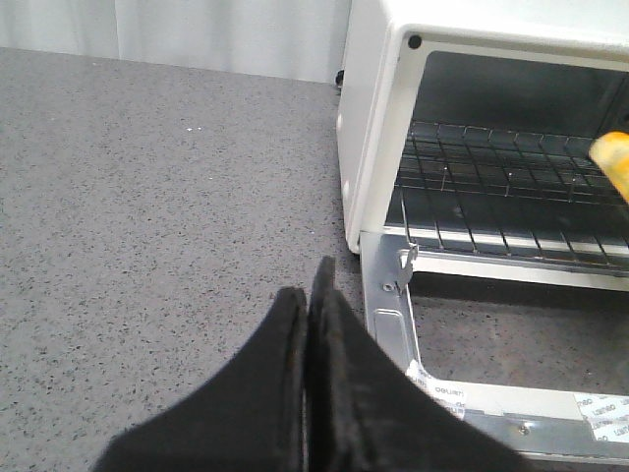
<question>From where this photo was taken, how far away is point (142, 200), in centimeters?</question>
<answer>44.1 cm, roughly.</answer>
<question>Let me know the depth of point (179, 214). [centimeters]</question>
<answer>Approximately 43.0 cm.</answer>
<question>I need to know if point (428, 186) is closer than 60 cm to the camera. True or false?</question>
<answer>true</answer>
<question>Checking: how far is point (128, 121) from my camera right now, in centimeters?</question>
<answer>That's 55.1 cm.</answer>
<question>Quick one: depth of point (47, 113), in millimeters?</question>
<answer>Maybe 546 mm.</answer>
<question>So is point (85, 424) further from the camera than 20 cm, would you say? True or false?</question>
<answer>true</answer>
